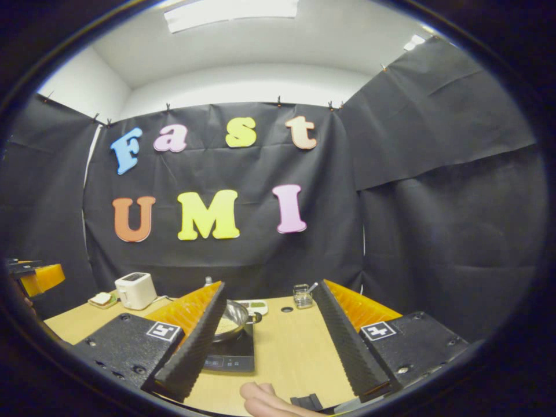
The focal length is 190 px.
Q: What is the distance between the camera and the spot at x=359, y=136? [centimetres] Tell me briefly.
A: The camera is separated from the spot at x=359, y=136 by 100.0 centimetres.
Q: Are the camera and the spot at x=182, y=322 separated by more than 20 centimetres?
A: No
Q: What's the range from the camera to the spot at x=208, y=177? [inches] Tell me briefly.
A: Along the camera's viewing axis, the spot at x=208, y=177 is 41.4 inches out.
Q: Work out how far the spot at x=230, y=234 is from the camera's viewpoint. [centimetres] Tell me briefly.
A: Seen from the camera, the spot at x=230, y=234 lies at a depth of 101.4 centimetres.
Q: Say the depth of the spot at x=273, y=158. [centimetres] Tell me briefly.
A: The spot at x=273, y=158 lies at roughly 110.4 centimetres from the camera.
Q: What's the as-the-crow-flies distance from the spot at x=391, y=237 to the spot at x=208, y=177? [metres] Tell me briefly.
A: Straight-line distance, the spot at x=391, y=237 to the spot at x=208, y=177: 1.093 metres.
